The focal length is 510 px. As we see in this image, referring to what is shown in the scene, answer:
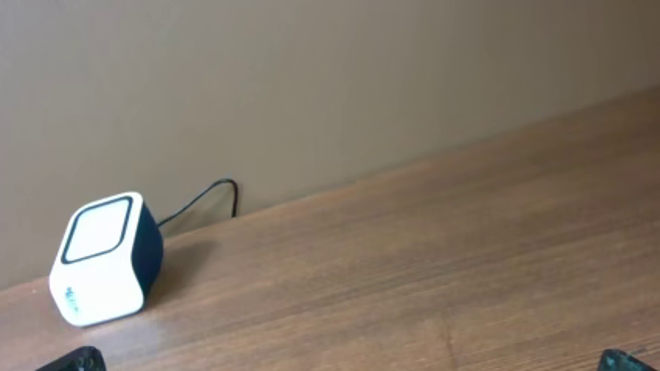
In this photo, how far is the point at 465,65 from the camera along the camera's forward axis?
23.29 inches

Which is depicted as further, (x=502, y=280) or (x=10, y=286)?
(x=10, y=286)

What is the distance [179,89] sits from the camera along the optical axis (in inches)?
23.26

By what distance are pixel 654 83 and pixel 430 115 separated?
0.285 metres

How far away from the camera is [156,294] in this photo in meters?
0.535

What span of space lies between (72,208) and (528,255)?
1.797 ft

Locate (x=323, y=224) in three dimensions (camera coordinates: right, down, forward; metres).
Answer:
(-0.006, 0.043, 0.557)

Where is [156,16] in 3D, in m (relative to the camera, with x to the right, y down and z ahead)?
(-0.188, -0.184, 0.556)

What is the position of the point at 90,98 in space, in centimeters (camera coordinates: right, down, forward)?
(-27.5, -10.0, 59.2)

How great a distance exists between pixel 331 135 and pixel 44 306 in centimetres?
39.1

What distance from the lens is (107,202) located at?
569 millimetres

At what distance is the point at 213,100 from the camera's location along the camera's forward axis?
59.8 centimetres

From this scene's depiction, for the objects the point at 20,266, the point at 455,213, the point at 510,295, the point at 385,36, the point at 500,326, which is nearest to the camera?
the point at 500,326

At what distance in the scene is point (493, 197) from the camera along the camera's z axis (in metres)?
0.497

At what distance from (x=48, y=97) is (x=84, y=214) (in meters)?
0.146

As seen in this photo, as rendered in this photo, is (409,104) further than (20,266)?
No

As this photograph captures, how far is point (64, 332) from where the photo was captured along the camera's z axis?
0.526 meters

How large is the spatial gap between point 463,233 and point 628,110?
0.937 feet

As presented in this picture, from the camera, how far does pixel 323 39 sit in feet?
1.878

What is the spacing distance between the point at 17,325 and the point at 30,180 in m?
0.173

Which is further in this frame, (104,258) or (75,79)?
(75,79)

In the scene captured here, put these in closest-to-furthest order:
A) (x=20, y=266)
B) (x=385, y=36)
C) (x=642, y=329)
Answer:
(x=642, y=329) → (x=385, y=36) → (x=20, y=266)

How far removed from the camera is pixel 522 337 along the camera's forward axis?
32.8 centimetres
